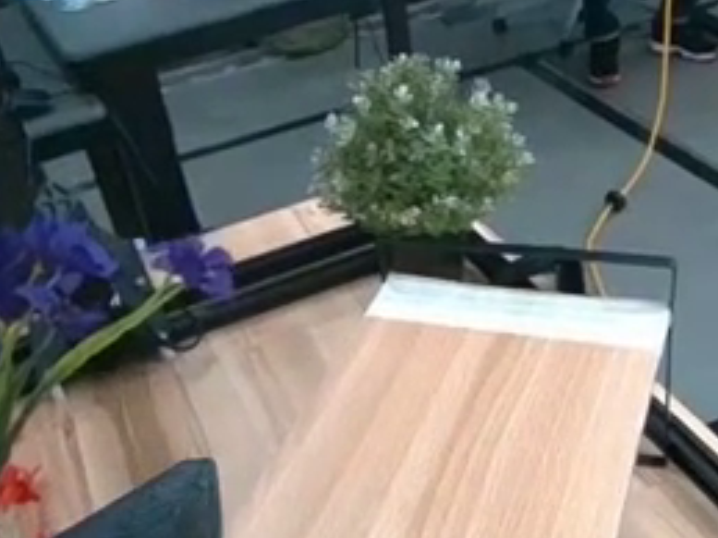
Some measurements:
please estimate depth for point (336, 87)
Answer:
11.1 ft
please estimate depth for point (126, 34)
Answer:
4.0 ft
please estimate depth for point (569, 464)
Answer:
1.5 ft
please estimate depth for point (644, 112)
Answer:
9.7 ft
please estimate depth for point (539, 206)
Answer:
8.5 ft
